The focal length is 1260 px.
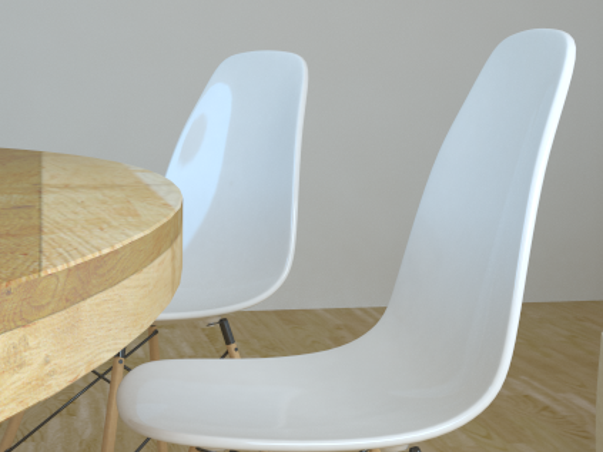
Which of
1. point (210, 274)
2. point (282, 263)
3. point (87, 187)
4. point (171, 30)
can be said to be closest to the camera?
point (87, 187)

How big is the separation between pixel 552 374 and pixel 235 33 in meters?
1.79

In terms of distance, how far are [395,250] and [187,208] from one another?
257cm

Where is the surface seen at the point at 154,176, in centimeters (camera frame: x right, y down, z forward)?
(-16, -6, 142)

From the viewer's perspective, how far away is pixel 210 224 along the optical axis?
92.9 inches

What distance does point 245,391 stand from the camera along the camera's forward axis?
1.57m

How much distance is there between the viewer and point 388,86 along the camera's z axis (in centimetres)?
483

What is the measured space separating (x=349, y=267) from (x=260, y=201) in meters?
2.63

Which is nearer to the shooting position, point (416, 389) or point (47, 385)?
point (47, 385)

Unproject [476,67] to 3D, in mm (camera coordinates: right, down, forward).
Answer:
(687, -620, 4897)

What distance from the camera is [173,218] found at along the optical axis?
982 millimetres

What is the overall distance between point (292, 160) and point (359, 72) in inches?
106

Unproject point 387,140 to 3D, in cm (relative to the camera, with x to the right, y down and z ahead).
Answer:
(33, -33, 486)

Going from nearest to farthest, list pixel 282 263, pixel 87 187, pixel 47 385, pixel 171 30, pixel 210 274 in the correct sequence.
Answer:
1. pixel 47 385
2. pixel 87 187
3. pixel 282 263
4. pixel 210 274
5. pixel 171 30

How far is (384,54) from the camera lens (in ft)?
15.8

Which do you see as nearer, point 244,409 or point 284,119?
point 244,409

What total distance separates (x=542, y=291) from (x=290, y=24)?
4.82 ft

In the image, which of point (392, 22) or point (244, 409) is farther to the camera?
point (392, 22)

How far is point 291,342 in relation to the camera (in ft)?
13.8

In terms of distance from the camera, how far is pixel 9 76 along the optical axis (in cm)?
455

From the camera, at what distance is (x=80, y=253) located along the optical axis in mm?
735

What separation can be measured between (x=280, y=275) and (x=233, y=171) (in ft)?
0.97

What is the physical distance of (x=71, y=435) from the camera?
3074mm
